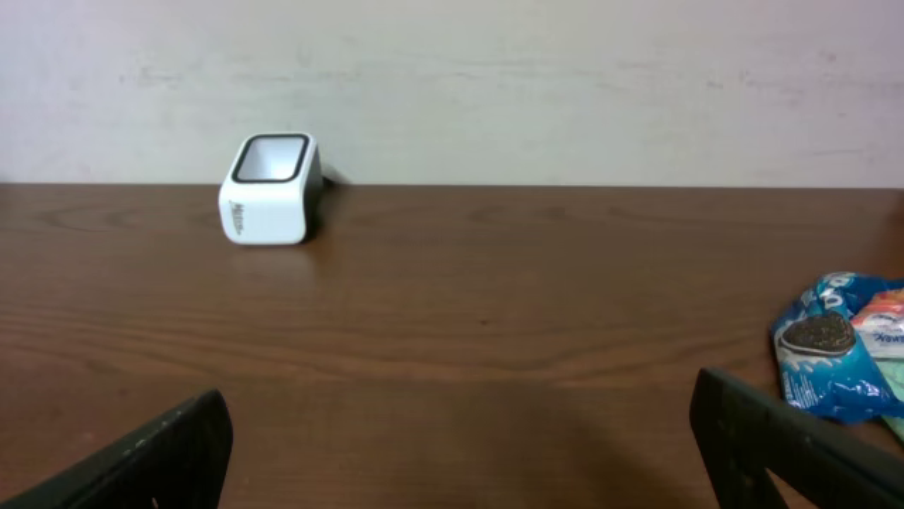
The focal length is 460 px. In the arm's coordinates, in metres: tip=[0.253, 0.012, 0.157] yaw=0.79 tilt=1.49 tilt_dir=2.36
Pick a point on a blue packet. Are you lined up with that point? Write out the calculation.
Blue packet: pixel (836, 388)
Where the gripper would land if lowered straight down: below the image
Offset right in the image ≈ 0.235 m
Offset up in the image ≈ 0.139 m
Image right, in the arm's axes = (cos(yaw), sin(yaw)) = (cos(0.79), sin(0.79)) = (0.704, 0.710)
Image up, in the arm's axes = (-sin(yaw), cos(yaw)) = (-0.710, 0.704)
Move = offset right · image right + offset up · image up = 0.235 · (0.704, 0.710) + 0.139 · (-0.710, 0.704) = (0.067, 0.265) m
Goal = tip + move = (0.253, 0.012) + (0.067, 0.265) = (0.320, 0.277) m
Distance to move = √(0.067² + 0.265²) = 0.273 m
Lined up (within 0.02 m)? 0.273 ≥ 0.02, so no
